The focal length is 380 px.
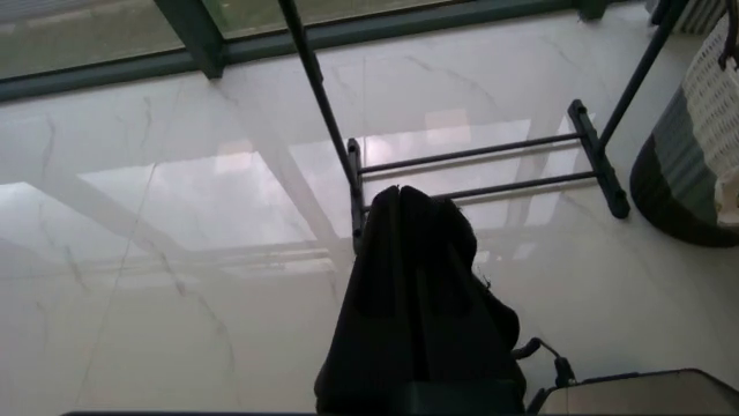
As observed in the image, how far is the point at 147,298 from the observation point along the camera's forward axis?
1.110m

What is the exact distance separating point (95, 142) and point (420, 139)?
1263 mm

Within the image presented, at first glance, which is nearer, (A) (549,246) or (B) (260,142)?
(A) (549,246)

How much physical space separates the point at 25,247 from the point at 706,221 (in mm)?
1964

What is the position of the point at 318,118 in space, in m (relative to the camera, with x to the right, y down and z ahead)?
(-0.163, -0.332, 1.335)

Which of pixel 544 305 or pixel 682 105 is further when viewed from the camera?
pixel 544 305

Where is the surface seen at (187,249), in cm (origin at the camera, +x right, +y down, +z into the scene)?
(-54.6, 11.3, 117.0)

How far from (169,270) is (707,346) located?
139.7 cm

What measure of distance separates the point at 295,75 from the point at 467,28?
0.689 m

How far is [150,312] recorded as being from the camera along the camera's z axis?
1.086 m

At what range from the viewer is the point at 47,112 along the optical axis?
1619 mm

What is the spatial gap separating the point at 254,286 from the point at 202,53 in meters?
0.955

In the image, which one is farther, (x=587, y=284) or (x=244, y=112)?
(x=244, y=112)

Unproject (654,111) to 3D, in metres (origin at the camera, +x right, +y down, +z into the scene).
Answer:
(0.890, -0.311, 1.146)

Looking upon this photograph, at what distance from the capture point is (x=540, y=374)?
2.820 ft

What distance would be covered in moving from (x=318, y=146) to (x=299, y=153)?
0.218 ft

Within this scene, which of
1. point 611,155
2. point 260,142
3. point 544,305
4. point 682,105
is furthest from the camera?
point 260,142

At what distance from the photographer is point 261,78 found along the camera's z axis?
1.490 meters

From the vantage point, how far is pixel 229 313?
1044 mm

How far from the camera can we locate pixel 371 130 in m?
1.282

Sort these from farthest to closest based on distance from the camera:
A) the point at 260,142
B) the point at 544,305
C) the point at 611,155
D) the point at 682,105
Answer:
the point at 260,142, the point at 611,155, the point at 544,305, the point at 682,105

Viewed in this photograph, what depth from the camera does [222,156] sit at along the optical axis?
1329 millimetres

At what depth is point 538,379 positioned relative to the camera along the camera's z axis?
85.7 cm
